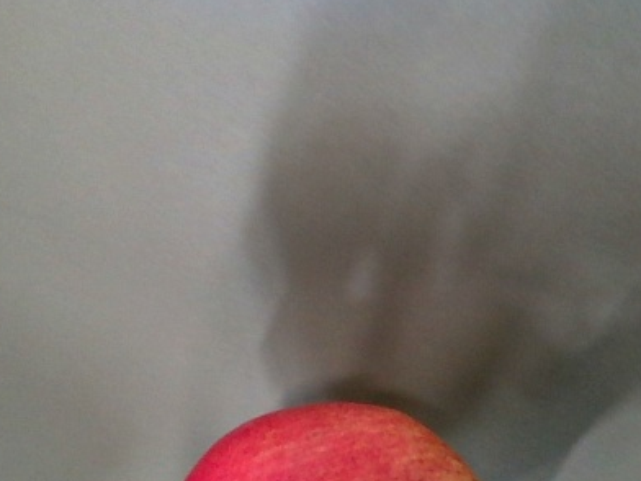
Query: From this vantage point, how far off is pixel 141,257?
A. 17.5 cm
B. 35.1 cm
C. 70.2 cm
Result: A
Query: I'm checking: pixel 2,182 further than 8 cm from the camera?
A. Yes
B. No
Result: A
Query: Report the point-to-point distance between pixel 2,182 and pixel 283,439.
A. 11.1 cm
B. 7.0 cm
C. 4.4 cm
D. 2.7 cm
Result: A
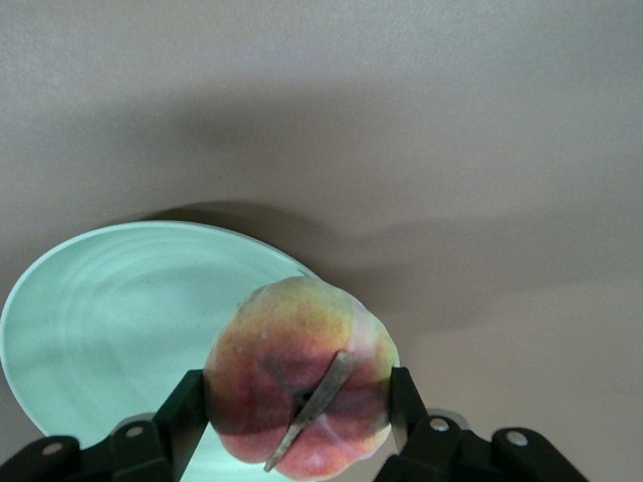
Query: From this vantage point, how far off is pixel 506,119?
A. 11.7 cm
B. 18.9 cm
C. 30.4 cm
D. 49.1 cm
Result: B
Query: I'm checking: pixel 617,94 further than 24 cm from the camera?
A. No
B. Yes
Result: A
Query: Report the point-to-point distance between pixel 589,309 and pixel 227,402.
A. 11.9 cm
B. 3.5 cm
C. 21.9 cm
D. 6.4 cm
Result: C
